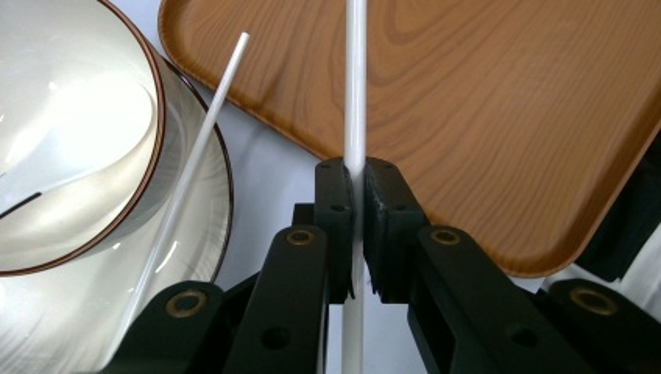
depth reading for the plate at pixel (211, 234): 0.18 metres
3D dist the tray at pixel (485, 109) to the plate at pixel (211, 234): 0.17 metres
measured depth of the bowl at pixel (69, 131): 0.19 metres
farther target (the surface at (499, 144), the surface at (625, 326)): the surface at (499, 144)
